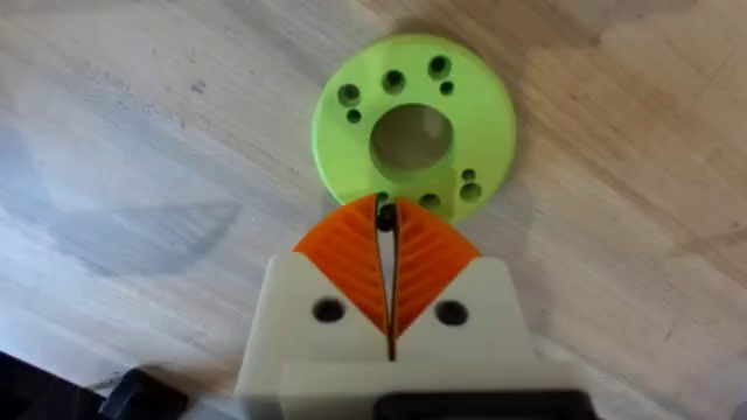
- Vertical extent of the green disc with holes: 2.0 centimeters
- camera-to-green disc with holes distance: 20.0 centimeters
